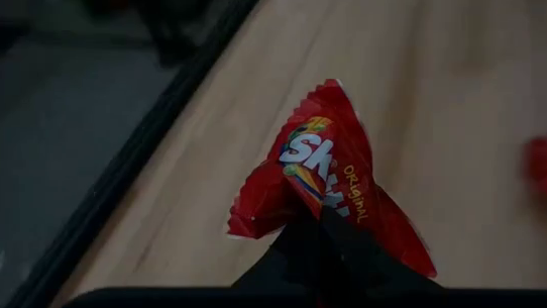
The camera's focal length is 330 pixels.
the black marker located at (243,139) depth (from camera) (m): Can't see any black marker.
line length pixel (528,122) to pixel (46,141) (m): 2.226
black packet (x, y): No black packet visible.
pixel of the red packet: (329,169)
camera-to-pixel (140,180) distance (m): 0.375
